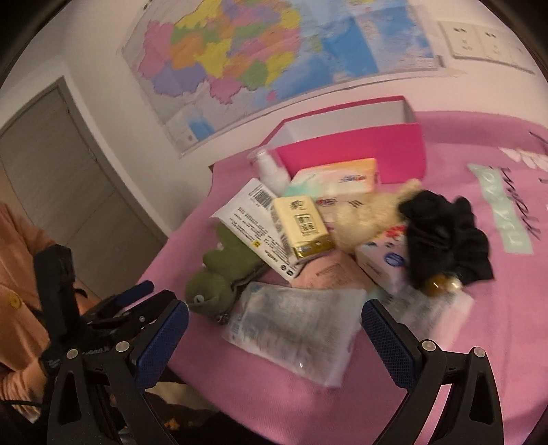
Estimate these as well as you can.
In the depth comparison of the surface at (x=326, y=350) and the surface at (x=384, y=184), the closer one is the surface at (x=326, y=350).
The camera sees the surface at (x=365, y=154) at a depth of 26.2 cm.
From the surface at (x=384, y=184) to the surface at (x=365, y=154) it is 5.8 cm.
